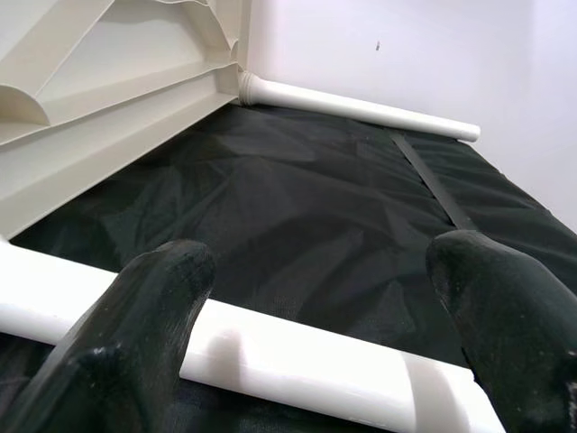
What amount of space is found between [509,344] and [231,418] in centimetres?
10.2

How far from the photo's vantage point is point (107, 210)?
9.18 inches

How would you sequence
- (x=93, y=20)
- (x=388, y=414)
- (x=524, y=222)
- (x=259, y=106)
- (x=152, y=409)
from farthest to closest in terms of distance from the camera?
(x=259, y=106)
(x=524, y=222)
(x=93, y=20)
(x=388, y=414)
(x=152, y=409)

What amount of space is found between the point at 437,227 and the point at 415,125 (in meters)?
0.319

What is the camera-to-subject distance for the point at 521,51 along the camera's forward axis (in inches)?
22.47

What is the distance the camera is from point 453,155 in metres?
0.472

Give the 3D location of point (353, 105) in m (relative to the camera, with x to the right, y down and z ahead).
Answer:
(0.098, -0.153, 0.556)

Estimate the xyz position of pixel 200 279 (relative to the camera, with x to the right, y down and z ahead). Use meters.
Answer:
(-0.023, 0.019, 0.092)

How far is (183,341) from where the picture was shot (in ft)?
0.265

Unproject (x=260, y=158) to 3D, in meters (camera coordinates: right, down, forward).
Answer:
(-0.029, -0.047, 0.360)

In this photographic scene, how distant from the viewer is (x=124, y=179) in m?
0.278

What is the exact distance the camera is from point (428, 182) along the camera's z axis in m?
0.368

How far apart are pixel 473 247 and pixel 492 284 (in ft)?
0.043

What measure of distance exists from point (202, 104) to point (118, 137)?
16.7cm

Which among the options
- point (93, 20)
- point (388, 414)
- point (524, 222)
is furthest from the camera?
point (524, 222)

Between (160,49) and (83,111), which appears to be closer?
(83,111)

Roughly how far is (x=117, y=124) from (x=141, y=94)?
0.107 feet

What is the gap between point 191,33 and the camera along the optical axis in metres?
0.401

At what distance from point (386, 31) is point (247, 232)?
1.582 feet

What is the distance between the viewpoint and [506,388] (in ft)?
0.220

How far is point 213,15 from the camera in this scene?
0.395 m

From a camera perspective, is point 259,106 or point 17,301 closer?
point 17,301

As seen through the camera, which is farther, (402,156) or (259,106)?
(259,106)
